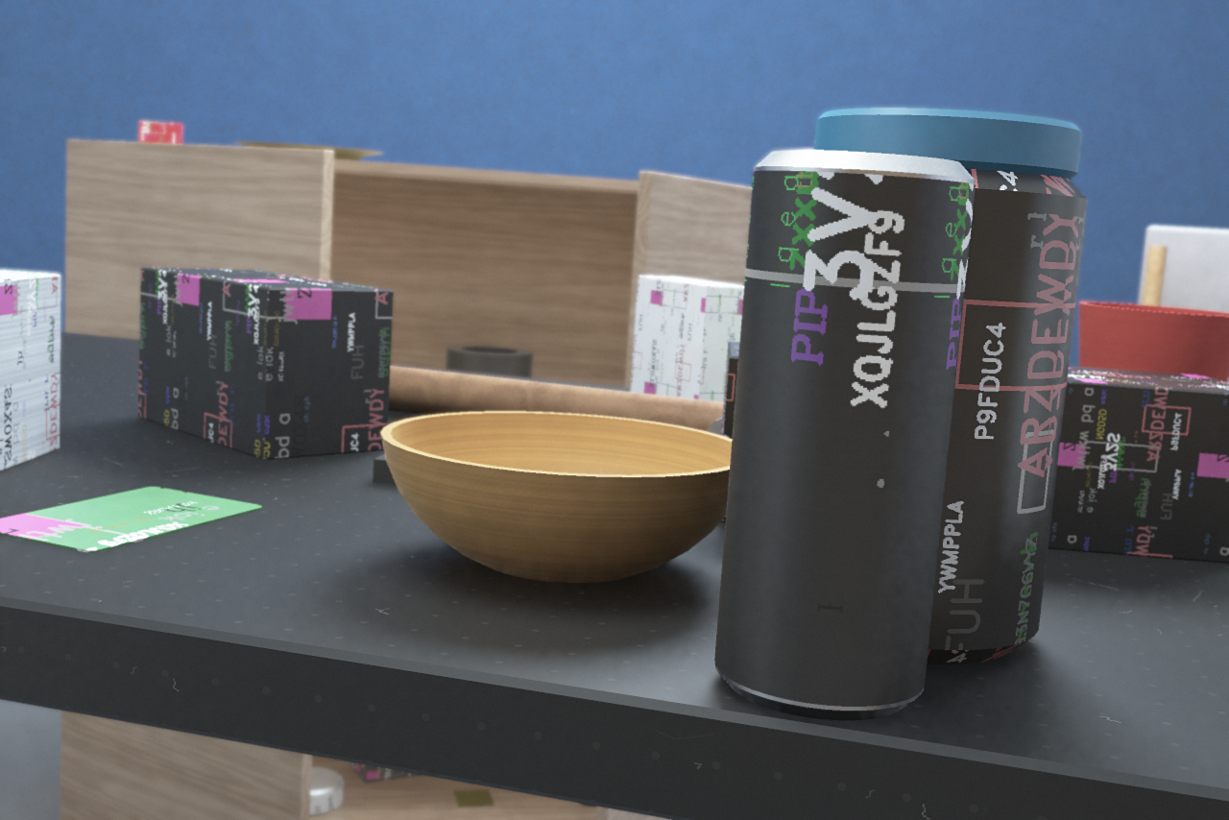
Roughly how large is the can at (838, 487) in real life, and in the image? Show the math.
Real size ≈ 13.2 cm
Edges: (819, 719), (866, 153)
Apparent size = √((866 - 819)² + (719 - 153)²) = 568 px
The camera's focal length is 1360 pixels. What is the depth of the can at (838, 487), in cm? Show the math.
Distance = focal length · real size / apparent size = 1360 · 13.2 / 568 = 31.6 cm
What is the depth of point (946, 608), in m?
0.368
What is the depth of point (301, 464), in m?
0.597
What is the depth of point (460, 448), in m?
0.494
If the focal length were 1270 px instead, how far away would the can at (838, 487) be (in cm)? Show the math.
Distance = focal length · real size / apparent size = 1270 · 13.2 / 568 = 29.5 cm
